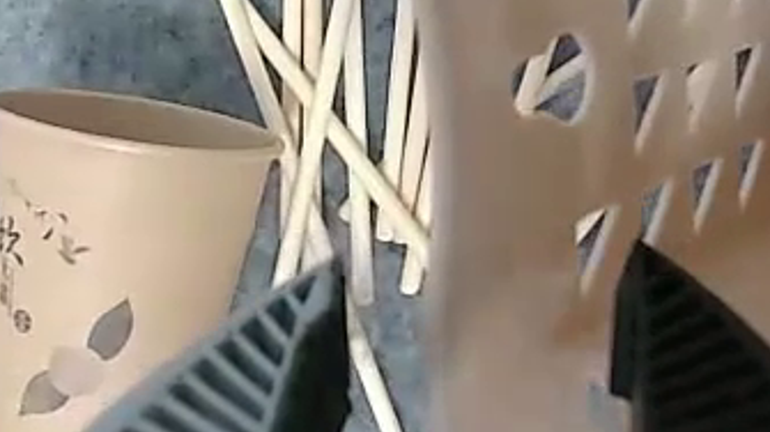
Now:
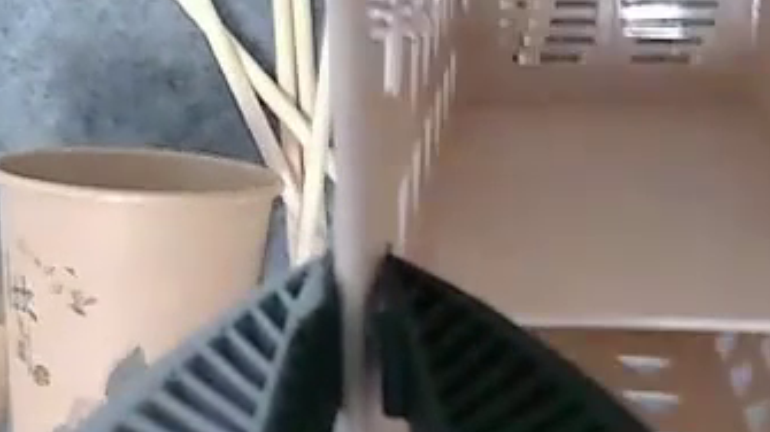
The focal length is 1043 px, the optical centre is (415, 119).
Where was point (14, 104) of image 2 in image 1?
[7, 40]
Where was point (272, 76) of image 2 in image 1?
[277, 34]
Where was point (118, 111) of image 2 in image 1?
[116, 56]
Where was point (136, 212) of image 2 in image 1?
[134, 163]
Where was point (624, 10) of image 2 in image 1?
moved
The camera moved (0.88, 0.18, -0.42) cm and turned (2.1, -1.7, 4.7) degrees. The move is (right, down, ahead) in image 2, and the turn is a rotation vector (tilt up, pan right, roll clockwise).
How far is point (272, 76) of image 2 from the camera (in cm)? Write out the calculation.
In image 1: (277, 34)
Lens distortion: small
Corrected for the turn = (277, 34) rotated by (-2.1, 1.7, -4.7) degrees = (304, 83)
Shift in x = 304 - 272 = 32 px
Pixels from centre = 304 - 415 = -111 px
Depth = (focal length * move right - pixels from centre * move ahead) / shift = (1043 * 0.88 - (-111) * (-0.42)) / 32 = (917.84 - 46.62) / 32 = 871.22 / 32 = 27.2 cm
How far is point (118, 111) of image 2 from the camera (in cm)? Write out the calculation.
In image 1: (116, 56)
Lens distortion: small
Corrected for the turn = (116, 56) rotated by (-2.1, 1.7, -4.7) degrees = (147, 118)
Shift in x = 147 - 118 = 29 px
Pixels from centre = 147 - 415 = -268 px
Depth = (focal length * move right - pixels from centre * move ahead) / shift = (1043 * 0.88 - (-268) * (-0.42)) / 29 = (917.84 - 112.56) / 29 = 805.28 / 29 = 27.8 cm
